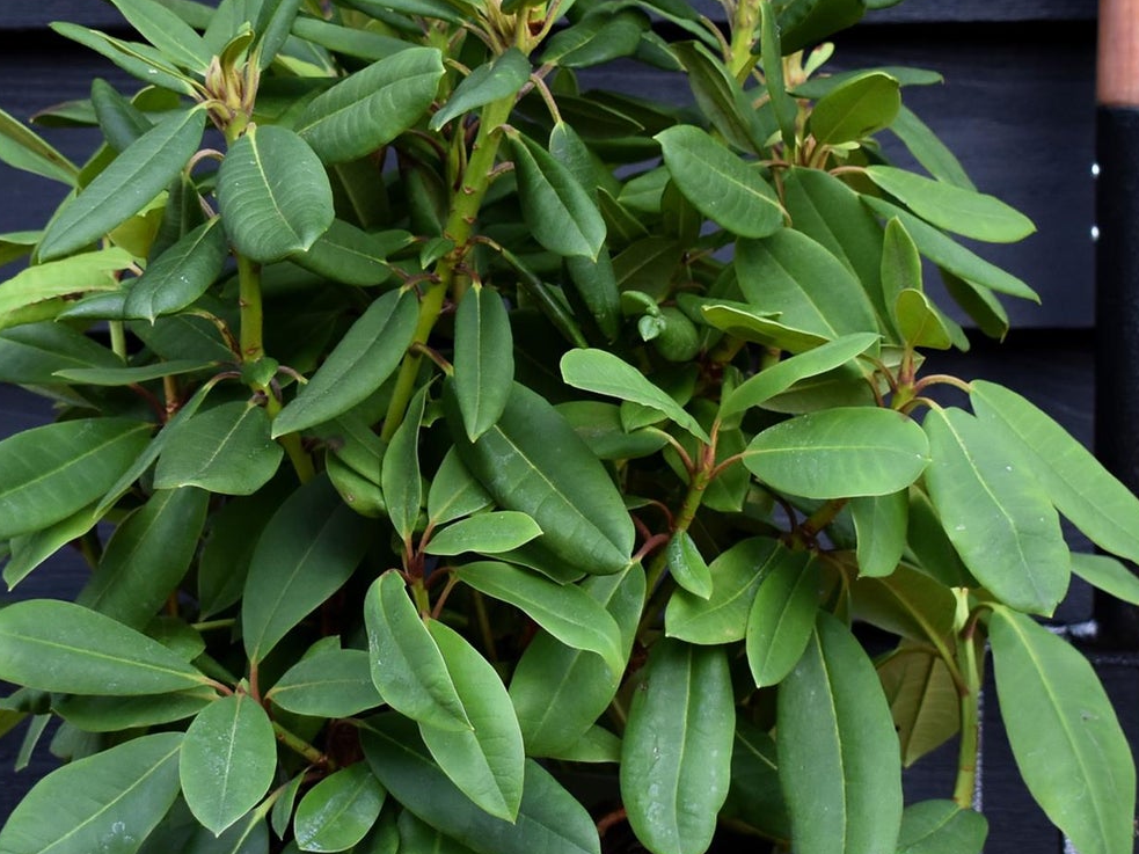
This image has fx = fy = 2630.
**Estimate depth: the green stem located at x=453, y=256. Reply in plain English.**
The green stem located at x=453, y=256 lies at roughly 42 in from the camera.

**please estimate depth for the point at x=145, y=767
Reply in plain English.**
Measured from the camera, the point at x=145, y=767 is 41 in away.

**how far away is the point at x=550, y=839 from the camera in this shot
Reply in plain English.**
The distance between the lens and the point at x=550, y=839 is 42 in.

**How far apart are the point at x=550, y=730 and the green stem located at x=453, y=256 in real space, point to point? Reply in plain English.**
distance from the point at x=550, y=730 to the green stem located at x=453, y=256 is roughly 8 in

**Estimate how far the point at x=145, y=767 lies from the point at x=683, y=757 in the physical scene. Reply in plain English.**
A straight line from the point at x=683, y=757 to the point at x=145, y=767 would be 9 in long.

